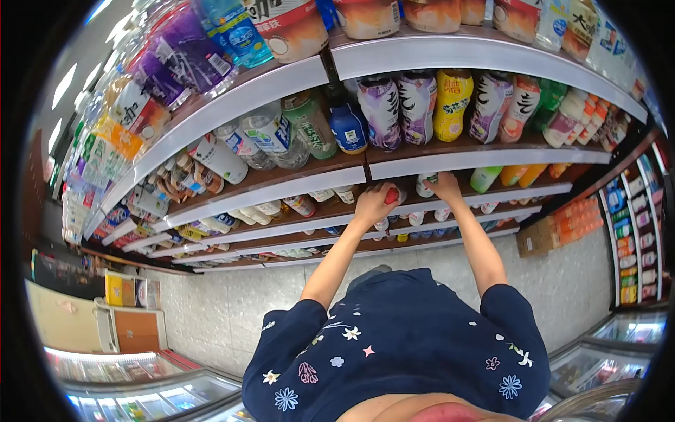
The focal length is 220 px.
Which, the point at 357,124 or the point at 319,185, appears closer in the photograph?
the point at 357,124

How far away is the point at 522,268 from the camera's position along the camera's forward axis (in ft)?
4.11

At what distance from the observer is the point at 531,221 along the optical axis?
3.694 feet

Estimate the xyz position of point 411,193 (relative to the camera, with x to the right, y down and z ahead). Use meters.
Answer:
(0.209, -0.108, 0.703)

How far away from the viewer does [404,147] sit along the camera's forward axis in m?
0.42

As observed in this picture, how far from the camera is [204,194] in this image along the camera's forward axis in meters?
0.56

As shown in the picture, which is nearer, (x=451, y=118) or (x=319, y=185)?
(x=451, y=118)

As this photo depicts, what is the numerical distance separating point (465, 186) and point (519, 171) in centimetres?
24.8

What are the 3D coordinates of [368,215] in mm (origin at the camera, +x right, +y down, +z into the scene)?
(43, -22, 505)

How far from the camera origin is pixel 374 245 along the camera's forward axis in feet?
4.45

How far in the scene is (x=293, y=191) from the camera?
589 mm

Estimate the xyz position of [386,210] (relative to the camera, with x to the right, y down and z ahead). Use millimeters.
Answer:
(94, -38, 547)

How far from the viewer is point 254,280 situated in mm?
1835

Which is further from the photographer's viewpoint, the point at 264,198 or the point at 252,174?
the point at 264,198

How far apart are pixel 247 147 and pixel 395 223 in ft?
2.60

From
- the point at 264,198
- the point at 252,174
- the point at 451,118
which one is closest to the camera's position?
the point at 451,118

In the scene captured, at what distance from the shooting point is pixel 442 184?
1.717 ft

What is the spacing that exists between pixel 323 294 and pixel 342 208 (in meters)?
0.44

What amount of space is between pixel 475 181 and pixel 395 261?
100.0 cm

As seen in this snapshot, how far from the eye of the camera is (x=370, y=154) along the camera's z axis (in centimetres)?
43.6

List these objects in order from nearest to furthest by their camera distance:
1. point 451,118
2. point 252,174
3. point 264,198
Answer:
point 451,118
point 252,174
point 264,198

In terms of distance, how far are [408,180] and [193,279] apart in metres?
2.74

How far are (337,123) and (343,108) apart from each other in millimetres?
34
